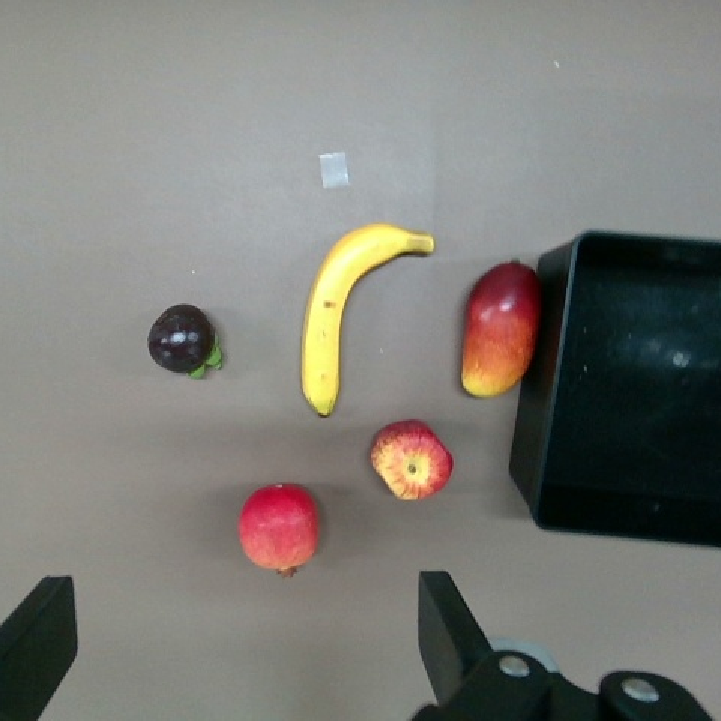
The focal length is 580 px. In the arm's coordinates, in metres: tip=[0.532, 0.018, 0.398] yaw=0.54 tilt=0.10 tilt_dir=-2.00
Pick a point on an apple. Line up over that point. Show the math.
Apple: at (410, 458)
Going straight down, the gripper lands at: (310, 376)
Gap right in the image ≈ 0.089 m
Gap up in the image ≈ -0.068 m
Image right, in the arm's axes = (cos(yaw), sin(yaw)) = (cos(0.54), sin(0.54)) = (0.858, 0.514)
Image up, in the arm's axes = (-sin(yaw), cos(yaw)) = (-0.514, 0.858)
Move = gap right · image right + gap up · image up = 0.089 · (0.858, 0.514) + (-0.068) · (-0.514, 0.858) = (0.111, -0.013) m
New position = tip + move = (0.532, 0.018) + (0.111, -0.013) = (0.643, 0.005) m
Length of the move = √(0.111² + (-0.013)²) = 0.112 m
Lined up before the move (within 0.02 m)? 0.112 ≥ 0.02, so no
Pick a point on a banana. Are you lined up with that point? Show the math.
Banana: at (370, 247)
Going straight down, the gripper lands at: (310, 376)
Gap right in the image ≈ 0.054 m
Gap up in the image ≈ 0.115 m
Image right, in the arm's axes = (cos(yaw), sin(yaw)) = (cos(0.54), sin(0.54)) = (0.858, 0.514)
Image up, in the arm's axes = (-sin(yaw), cos(yaw)) = (-0.514, 0.858)
Move = gap right · image right + gap up · image up = 0.054 · (0.858, 0.514) + 0.115 · (-0.514, 0.858) = (-0.013, 0.126) m
New position = tip + move = (0.532, 0.018) + (-0.013, 0.126) = (0.519, 0.144) m
Length of the move = √((-0.013)² + 0.126²) = 0.127 m
Lined up (within 0.02 m)? 0.127 ≥ 0.02, so no
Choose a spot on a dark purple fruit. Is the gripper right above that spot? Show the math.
Dark purple fruit: at (184, 341)
Going straight down, the gripper lands at: (310, 376)
Gap right in the image ≈ -0.110 m
Gap up in the image ≈ 0.034 m
Image right, in the arm's axes = (cos(yaw), sin(yaw)) = (cos(0.54), sin(0.54)) = (0.858, 0.514)
Image up, in the arm's axes = (-sin(yaw), cos(yaw)) = (-0.514, 0.858)
Move = gap right · image right + gap up · image up = -0.110 · (0.858, 0.514) + 0.034 · (-0.514, 0.858) = (-0.112, -0.027) m
New position = tip + move = (0.532, 0.018) + (-0.112, -0.027) = (0.420, -0.009) m
Length of the move = √((-0.112)² + (-0.027)²) = 0.115 m
Lined up (within 0.02 m)? 0.115 ≥ 0.02, so no
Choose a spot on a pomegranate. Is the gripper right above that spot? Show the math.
Pomegranate: at (277, 518)
Going straight down, the gripper lands at: (310, 376)
Gap right in the image ≈ -0.029 m
Gap up in the image ≈ -0.125 m
Image right, in the arm's axes = (cos(yaw), sin(yaw)) = (cos(0.54), sin(0.54)) = (0.858, 0.514)
Image up, in the arm's axes = (-sin(yaw), cos(yaw)) = (-0.514, 0.858)
Move = gap right · image right + gap up · image up = -0.029 · (0.858, 0.514) + (-0.125) · (-0.514, 0.858) = (0.039, -0.122) m
New position = tip + move = (0.532, 0.018) + (0.039, -0.122) = (0.571, -0.104) m
Length of the move = √(0.039² + (-0.122)²) = 0.128 m
Lined up (within 0.02 m)? 0.128 ≥ 0.02, so no
